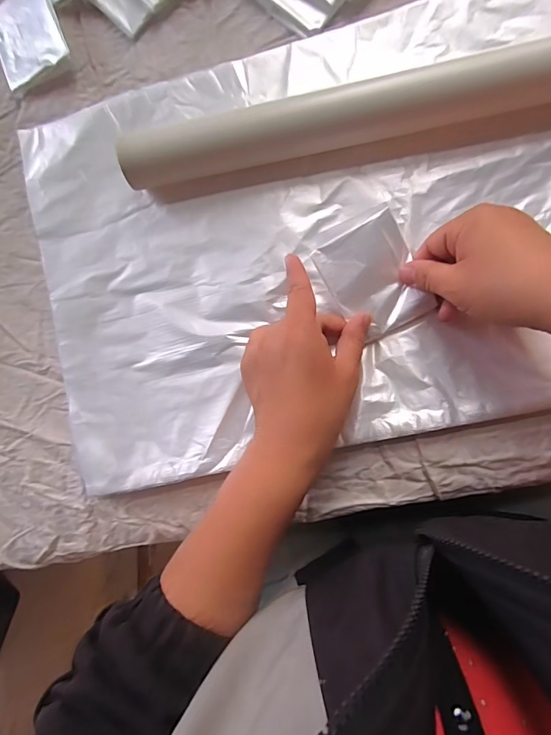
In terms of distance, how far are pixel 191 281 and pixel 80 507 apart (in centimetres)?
20.9

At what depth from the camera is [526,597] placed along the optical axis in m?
0.158

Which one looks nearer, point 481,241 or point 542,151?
point 481,241

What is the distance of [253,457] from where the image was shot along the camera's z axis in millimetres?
265

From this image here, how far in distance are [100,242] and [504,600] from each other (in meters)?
0.356

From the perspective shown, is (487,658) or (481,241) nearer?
(487,658)

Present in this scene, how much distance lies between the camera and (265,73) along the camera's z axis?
323mm

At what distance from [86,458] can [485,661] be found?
0.948 ft

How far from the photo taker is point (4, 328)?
0.362 meters

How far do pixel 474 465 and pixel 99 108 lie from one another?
410 mm

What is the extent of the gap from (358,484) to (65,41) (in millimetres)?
439

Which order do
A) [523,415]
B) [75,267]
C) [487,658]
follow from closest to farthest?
[487,658] → [523,415] → [75,267]

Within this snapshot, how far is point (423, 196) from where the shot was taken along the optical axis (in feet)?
0.999

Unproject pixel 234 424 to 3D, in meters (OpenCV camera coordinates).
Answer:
(-0.031, 0.043, 0.320)

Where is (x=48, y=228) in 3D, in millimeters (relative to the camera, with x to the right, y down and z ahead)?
(-188, -115, 349)

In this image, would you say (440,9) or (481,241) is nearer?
(481,241)

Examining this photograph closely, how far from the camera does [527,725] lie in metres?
0.169

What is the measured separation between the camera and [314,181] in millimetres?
318

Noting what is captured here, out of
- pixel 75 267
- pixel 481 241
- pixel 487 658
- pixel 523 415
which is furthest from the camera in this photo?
pixel 75 267

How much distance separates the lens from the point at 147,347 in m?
0.338

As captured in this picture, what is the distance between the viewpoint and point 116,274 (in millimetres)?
343

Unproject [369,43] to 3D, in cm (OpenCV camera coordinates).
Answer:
(7.2, -24.6, 31.5)

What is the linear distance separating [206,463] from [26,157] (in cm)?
29.4
